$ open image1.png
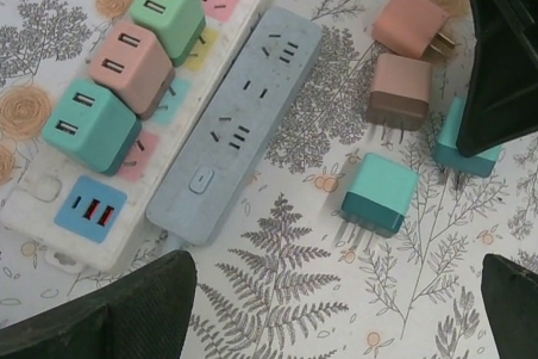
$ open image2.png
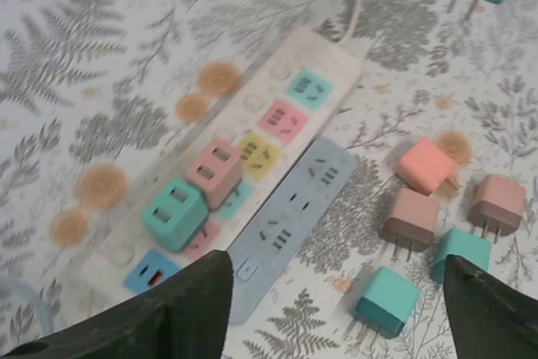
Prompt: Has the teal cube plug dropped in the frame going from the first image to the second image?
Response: yes

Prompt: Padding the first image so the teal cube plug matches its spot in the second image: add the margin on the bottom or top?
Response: top

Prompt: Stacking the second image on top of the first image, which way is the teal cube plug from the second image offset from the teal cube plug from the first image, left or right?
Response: right

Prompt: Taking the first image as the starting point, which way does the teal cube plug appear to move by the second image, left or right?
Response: right

